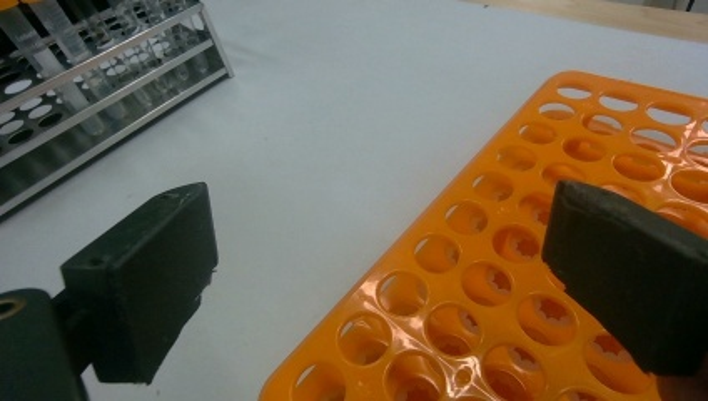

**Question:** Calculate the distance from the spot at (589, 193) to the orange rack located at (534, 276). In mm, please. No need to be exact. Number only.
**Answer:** 68

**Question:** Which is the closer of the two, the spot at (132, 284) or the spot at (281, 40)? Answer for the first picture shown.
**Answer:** spot at (132, 284)

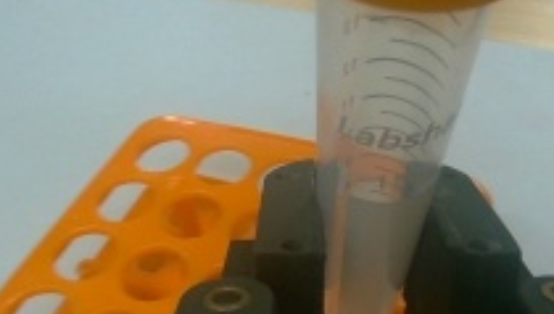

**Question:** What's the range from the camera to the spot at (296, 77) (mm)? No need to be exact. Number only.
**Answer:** 305

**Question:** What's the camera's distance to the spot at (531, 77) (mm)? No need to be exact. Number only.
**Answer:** 289

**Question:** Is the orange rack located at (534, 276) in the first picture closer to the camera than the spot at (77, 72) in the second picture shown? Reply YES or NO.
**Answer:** YES

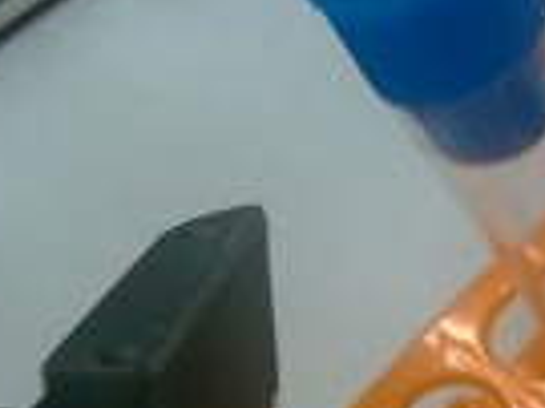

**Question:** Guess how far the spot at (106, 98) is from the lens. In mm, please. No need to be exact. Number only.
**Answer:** 327

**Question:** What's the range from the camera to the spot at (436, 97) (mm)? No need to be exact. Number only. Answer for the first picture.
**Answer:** 298

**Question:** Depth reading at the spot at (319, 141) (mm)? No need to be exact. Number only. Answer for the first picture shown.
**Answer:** 286

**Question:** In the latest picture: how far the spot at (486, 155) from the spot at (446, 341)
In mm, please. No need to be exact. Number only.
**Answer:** 68

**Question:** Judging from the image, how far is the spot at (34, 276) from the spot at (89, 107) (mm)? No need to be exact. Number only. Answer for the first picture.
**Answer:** 136

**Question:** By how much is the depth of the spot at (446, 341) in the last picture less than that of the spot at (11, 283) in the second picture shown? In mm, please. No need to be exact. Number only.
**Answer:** 28

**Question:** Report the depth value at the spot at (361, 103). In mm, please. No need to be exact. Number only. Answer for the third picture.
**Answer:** 267

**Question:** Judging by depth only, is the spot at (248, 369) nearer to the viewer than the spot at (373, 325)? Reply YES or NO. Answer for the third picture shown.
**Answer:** YES

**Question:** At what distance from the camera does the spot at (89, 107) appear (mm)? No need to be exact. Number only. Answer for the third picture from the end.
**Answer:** 291

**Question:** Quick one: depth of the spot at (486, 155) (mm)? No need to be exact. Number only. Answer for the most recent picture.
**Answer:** 71

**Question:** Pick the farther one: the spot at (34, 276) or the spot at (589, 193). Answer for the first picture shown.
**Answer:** spot at (34, 276)

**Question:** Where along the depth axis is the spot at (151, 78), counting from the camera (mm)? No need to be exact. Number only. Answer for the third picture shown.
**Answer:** 324

